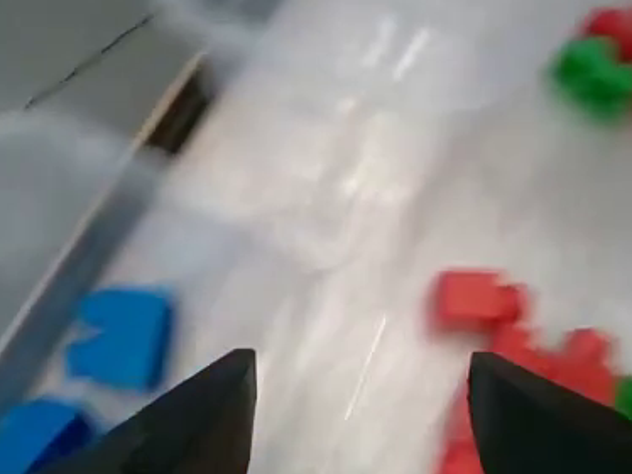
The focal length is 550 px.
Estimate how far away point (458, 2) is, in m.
0.48
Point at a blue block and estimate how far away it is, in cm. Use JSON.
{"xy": [119, 356], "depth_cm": 33.6}
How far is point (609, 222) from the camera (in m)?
0.40
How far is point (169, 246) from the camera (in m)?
0.40
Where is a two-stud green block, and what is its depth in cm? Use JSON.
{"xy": [604, 83], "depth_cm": 40.7}
